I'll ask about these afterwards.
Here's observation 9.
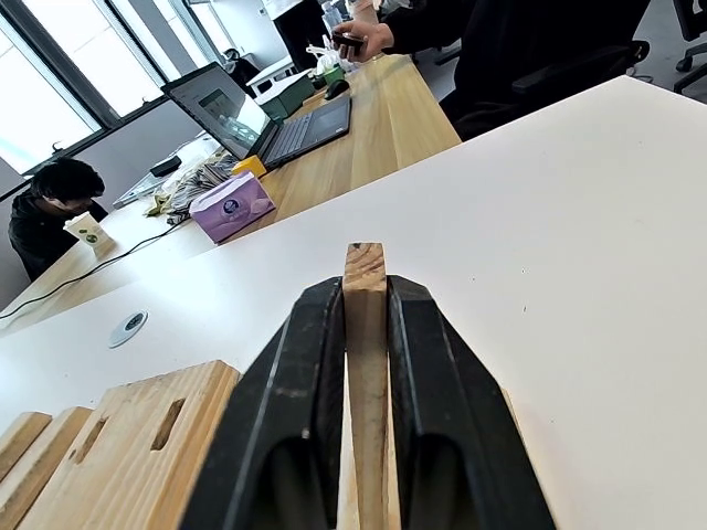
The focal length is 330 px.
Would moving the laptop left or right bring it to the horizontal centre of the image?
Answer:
Right
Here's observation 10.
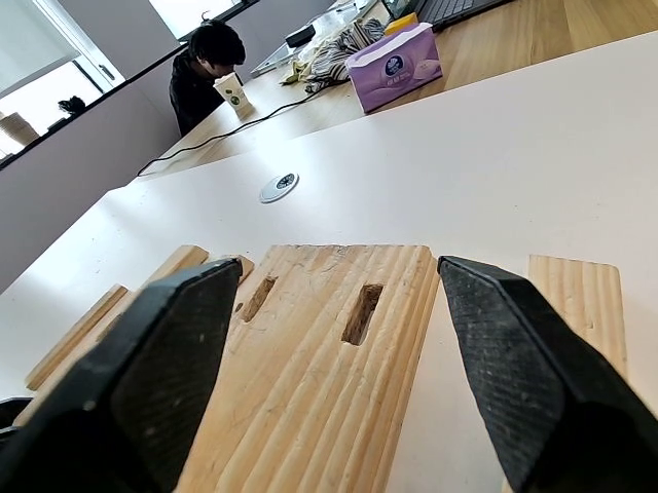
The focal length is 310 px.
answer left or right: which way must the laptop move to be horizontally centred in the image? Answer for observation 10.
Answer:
Left
